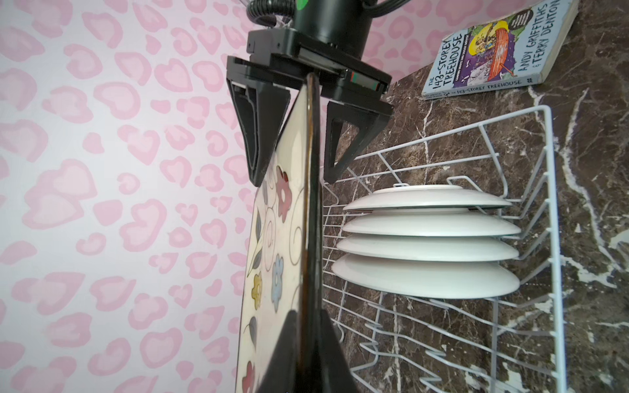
Query: Tapping the book on its left edge sends it which way, away from the centre or toward the centre of the image?
(A) away from the centre (B) toward the centre
Result: A
Query: Which vertical line of a 3x3 composition grid lies farther from the book: left or right?
(A) left (B) right
Result: A
Query: Would it be wrong to say the outermost round plate near (x=442, y=280) is in the right half of the picture?
(A) yes (B) no
Result: B
